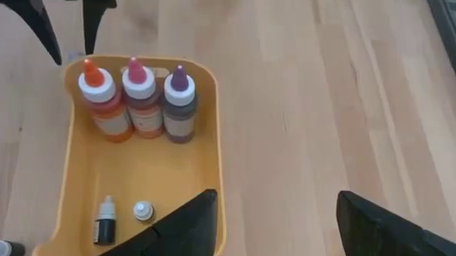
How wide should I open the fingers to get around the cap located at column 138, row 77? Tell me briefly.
I'd put it at 2.7 cm.

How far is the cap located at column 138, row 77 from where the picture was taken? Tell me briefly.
25.6 cm or so.

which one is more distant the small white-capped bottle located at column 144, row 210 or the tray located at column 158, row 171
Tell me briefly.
I'd go with the tray.

